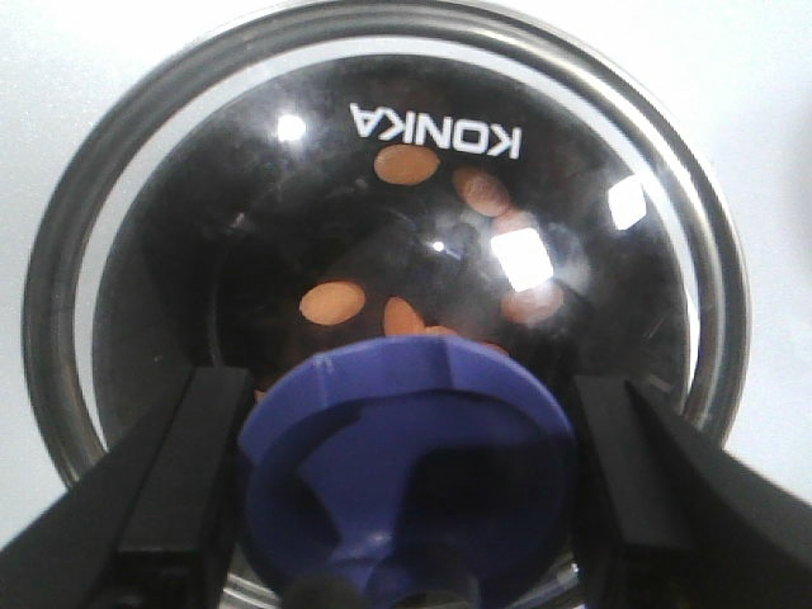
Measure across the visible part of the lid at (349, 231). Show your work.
Physical span: about 17.9 cm
Edge pixels: (34, 251), (722, 208)
Span in pixels = sqrt((722 - 34)^2 + (251 - 208)^2) = 689 px
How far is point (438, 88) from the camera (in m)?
0.17
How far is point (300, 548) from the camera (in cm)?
9.5
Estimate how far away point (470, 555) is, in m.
0.10
